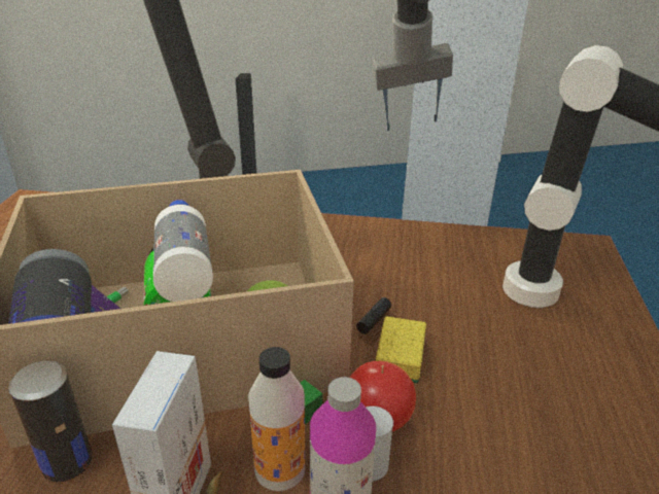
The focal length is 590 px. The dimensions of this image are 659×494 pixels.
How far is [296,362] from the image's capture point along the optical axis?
707 mm

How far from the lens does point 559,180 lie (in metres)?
0.799

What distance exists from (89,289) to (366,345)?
37.0 cm

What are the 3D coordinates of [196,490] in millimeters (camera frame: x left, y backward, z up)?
(139, -611, -254)

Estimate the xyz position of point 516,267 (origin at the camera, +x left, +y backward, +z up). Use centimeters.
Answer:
(-29.6, -92.9, -3.2)

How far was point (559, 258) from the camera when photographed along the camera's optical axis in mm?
1014

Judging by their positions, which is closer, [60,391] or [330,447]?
[330,447]

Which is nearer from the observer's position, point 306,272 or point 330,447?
point 330,447

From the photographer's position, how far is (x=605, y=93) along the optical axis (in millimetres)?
711

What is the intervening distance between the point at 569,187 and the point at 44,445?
71.1 cm

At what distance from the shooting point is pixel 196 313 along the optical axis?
0.632 m

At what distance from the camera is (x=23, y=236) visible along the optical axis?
0.790m

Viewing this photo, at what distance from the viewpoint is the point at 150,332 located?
2.071 feet

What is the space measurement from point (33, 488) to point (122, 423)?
0.722 ft

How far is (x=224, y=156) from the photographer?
102.6cm

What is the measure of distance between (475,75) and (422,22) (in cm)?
119.1

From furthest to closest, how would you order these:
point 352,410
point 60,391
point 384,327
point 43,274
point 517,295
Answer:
point 517,295 > point 384,327 > point 43,274 > point 60,391 > point 352,410
